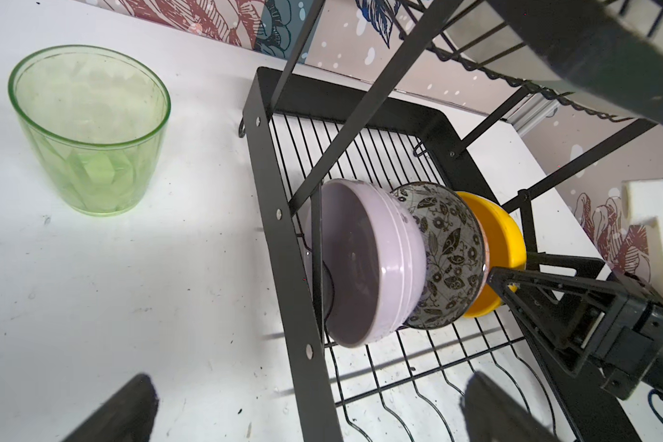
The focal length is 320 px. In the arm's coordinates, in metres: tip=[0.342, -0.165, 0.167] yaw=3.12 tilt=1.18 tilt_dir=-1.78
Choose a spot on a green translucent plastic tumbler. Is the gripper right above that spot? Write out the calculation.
Green translucent plastic tumbler: pixel (89, 98)
Where the gripper would land: (203, 437)
Error right in the image ≈ -0.129 m
Error up in the image ≈ 0.186 m
Image right, in the arm's axes = (cos(yaw), sin(yaw)) = (cos(3.12), sin(3.12)) = (-1.000, 0.022)
Image up, in the arm's axes = (-sin(yaw), cos(yaw)) = (-0.022, -1.000)
Move = error right · image right + error up · image up = -0.129 · (-1.000, 0.022) + 0.186 · (-0.022, -1.000) = (0.125, -0.189) m
New position = tip + move = (0.342, -0.165) + (0.125, -0.189) = (0.467, -0.354) m
Distance to move = √(0.125² + (-0.189)²) = 0.227 m
Lined up (within 0.02 m)? 0.227 ≥ 0.02, so no
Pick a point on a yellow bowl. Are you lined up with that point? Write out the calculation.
Yellow bowl: pixel (500, 227)
Where the gripper would land: (203, 437)
Error right in the image ≈ 0.201 m
Error up in the image ≈ 0.135 m
Image right, in the arm's axes = (cos(yaw), sin(yaw)) = (cos(3.12), sin(3.12)) = (-1.000, 0.022)
Image up, in the arm's axes = (-sin(yaw), cos(yaw)) = (-0.022, -1.000)
Move = error right · image right + error up · image up = 0.201 · (-1.000, 0.022) + 0.135 · (-0.022, -1.000) = (-0.204, -0.131) m
New position = tip + move = (0.342, -0.165) + (-0.204, -0.131) = (0.138, -0.296) m
Distance to move = √((-0.204)² + (-0.131)²) = 0.242 m
Lined up (within 0.02 m)? 0.242 ≥ 0.02, so no
